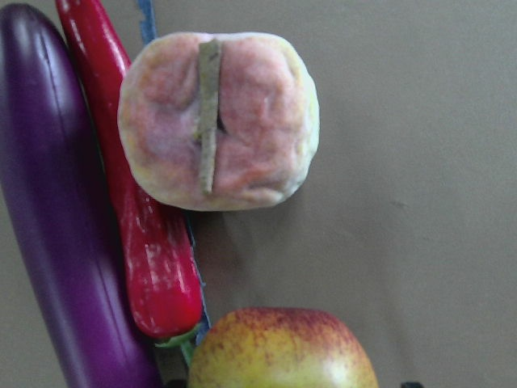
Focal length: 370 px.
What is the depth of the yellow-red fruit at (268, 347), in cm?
14.0
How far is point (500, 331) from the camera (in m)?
0.179
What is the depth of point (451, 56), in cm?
18.5
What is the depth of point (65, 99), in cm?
15.7
